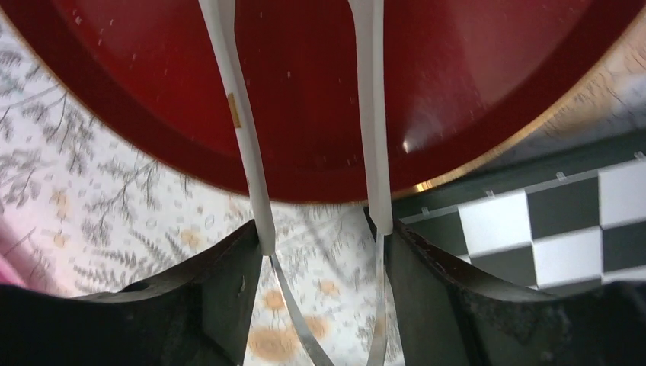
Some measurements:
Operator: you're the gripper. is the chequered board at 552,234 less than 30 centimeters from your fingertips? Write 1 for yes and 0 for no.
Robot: 1
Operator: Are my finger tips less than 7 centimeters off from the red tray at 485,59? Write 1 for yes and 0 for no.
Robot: 0
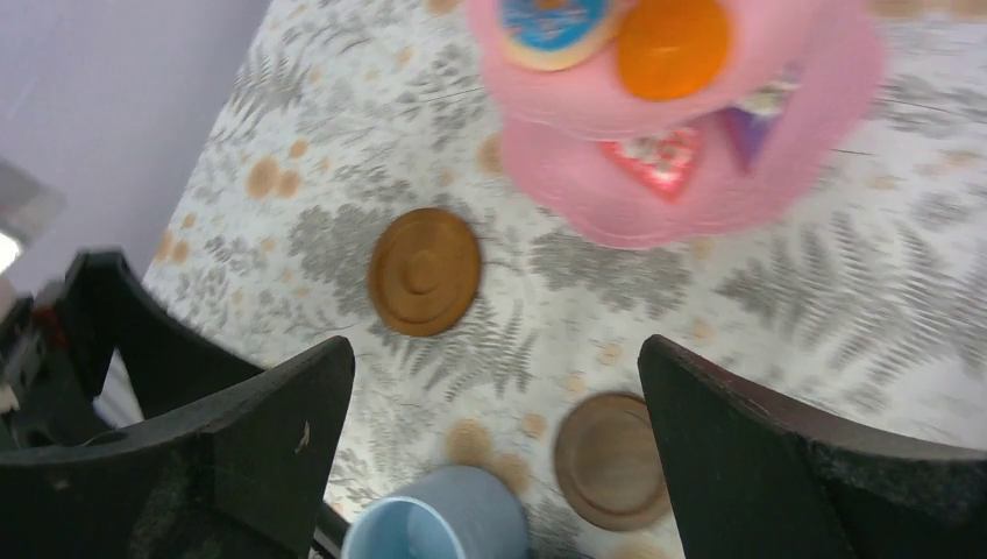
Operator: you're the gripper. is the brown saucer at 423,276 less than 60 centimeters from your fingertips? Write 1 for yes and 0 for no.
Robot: 1
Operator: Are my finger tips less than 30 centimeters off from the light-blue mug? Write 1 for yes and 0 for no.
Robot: 1
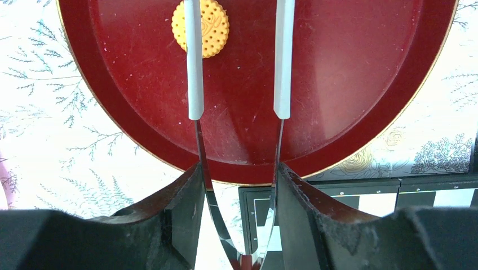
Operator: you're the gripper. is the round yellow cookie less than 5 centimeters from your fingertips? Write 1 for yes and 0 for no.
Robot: 0
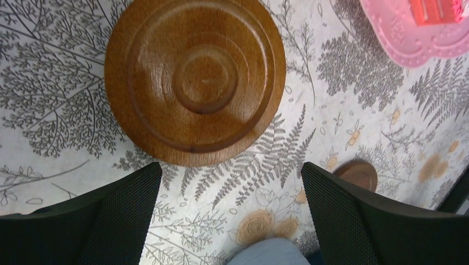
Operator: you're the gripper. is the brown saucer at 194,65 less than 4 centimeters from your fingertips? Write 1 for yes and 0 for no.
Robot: 0
